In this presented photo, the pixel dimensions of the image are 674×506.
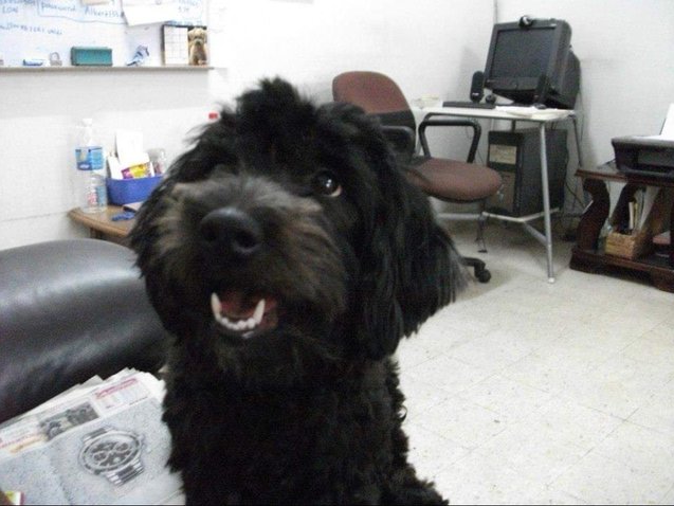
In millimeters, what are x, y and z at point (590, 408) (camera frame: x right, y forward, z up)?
(844, 1995, -515)

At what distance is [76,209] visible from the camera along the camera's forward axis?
8.22 feet

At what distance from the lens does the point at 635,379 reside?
2202mm

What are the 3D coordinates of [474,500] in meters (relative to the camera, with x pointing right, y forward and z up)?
(0.34, 1.47, -0.60)

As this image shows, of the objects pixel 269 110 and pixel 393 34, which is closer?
pixel 269 110

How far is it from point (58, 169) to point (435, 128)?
254cm

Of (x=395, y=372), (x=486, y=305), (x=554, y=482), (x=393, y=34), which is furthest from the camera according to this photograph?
(x=393, y=34)

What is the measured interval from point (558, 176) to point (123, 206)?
2886 millimetres

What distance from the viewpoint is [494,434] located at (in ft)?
6.02

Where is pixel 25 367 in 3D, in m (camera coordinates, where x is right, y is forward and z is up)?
(-0.66, 1.28, -0.24)

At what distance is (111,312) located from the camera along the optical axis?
1.42 metres

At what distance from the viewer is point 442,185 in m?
2.91

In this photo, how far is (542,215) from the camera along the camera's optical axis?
3.75 meters

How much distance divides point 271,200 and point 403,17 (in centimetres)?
331

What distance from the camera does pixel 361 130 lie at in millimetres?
921

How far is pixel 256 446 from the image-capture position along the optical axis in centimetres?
87

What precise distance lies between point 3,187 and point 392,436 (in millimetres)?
1928

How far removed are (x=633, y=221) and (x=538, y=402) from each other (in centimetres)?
175

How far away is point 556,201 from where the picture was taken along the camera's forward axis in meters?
4.11

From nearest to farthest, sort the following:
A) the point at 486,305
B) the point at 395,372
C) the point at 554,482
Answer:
the point at 395,372
the point at 554,482
the point at 486,305

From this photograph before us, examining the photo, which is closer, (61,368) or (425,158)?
(61,368)

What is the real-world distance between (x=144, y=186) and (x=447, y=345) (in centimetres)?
143

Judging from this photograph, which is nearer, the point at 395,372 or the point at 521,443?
the point at 395,372
